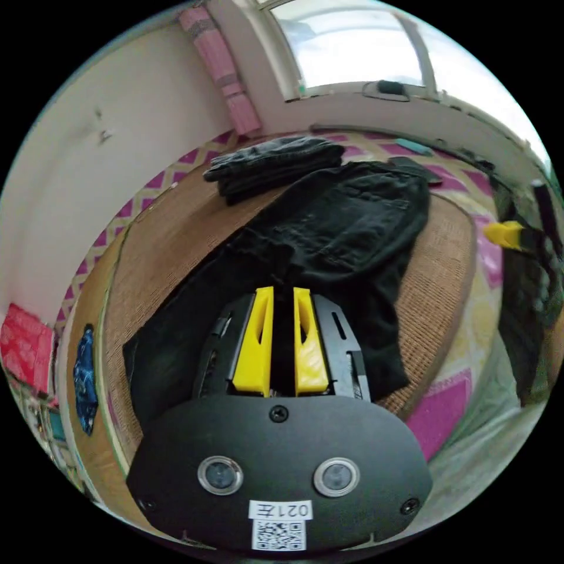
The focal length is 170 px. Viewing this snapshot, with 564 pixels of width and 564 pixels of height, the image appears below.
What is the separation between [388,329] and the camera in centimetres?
16.8

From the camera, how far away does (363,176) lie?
0.332m

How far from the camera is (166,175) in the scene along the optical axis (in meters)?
1.205

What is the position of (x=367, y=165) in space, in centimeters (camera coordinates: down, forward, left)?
(-32.8, 34.9, -22.6)

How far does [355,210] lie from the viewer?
272 mm

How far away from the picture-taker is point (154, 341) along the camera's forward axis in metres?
0.270

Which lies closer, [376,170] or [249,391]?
[249,391]

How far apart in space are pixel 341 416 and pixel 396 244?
0.248m

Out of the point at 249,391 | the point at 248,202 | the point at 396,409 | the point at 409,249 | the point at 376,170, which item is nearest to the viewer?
the point at 249,391

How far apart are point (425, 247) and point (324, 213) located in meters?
0.201

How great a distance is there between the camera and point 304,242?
0.867ft

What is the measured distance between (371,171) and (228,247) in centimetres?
40.4

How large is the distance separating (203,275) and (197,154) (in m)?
1.831

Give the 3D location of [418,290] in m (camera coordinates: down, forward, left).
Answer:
(0.006, 0.203, -0.202)

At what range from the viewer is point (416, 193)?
0.261 metres

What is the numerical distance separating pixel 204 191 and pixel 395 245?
849 mm

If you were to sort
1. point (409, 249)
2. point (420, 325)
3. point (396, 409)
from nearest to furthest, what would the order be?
1. point (396, 409)
2. point (420, 325)
3. point (409, 249)

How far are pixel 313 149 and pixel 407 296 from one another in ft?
1.512

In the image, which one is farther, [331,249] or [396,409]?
[331,249]

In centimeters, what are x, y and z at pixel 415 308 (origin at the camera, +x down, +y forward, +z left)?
(3.0, 19.3, -18.7)

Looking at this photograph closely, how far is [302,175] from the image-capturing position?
1.415 feet

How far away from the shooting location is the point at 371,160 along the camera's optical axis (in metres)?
0.436

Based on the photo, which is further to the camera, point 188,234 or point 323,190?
point 188,234
